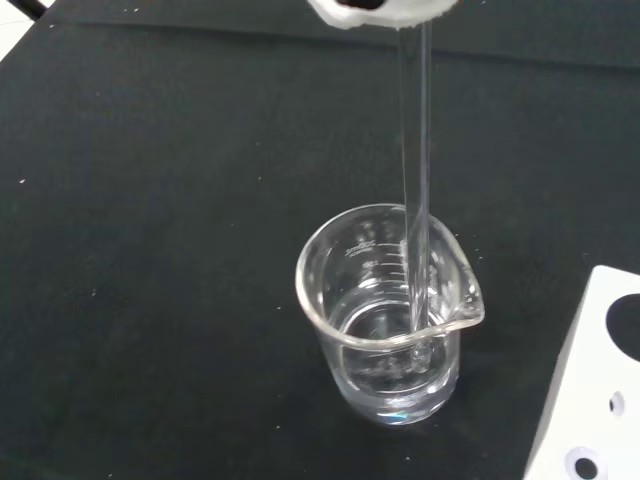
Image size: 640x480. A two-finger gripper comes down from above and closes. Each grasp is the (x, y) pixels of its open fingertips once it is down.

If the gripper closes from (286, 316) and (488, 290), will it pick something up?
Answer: Yes

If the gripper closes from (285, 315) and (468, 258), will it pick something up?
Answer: Yes

